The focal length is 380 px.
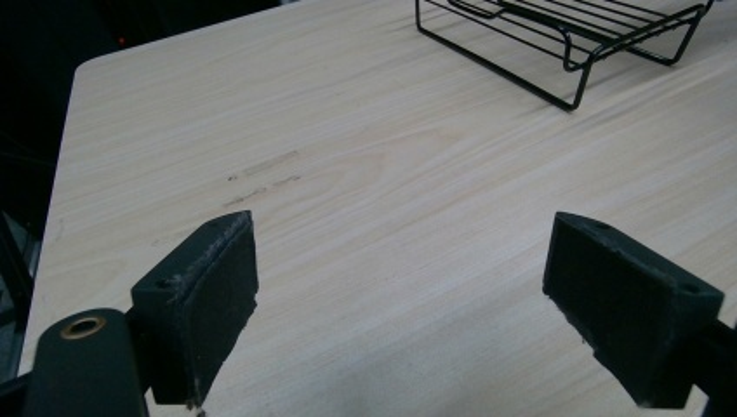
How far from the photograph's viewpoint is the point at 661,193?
0.209 m

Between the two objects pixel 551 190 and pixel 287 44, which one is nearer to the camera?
pixel 551 190

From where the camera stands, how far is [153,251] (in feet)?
0.742

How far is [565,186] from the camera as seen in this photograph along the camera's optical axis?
221 mm

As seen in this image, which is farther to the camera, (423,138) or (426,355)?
(423,138)

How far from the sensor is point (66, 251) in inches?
9.26

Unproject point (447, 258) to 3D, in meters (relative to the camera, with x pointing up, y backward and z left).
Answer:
(-0.026, -0.198, -0.041)

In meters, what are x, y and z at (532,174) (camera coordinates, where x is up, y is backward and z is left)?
(0.021, -0.231, -0.100)

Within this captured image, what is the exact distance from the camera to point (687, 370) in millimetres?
69

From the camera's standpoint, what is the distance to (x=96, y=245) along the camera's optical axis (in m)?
0.235

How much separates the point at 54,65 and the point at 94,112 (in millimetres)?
972

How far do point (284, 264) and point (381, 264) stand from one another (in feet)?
0.177

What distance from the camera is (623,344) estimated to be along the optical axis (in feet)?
0.250

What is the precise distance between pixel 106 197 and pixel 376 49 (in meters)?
0.264

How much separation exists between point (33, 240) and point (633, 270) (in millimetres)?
1544

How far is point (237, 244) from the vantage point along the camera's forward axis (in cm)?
8.8

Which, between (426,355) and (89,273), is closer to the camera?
(426,355)

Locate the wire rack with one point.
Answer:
[564, 35]
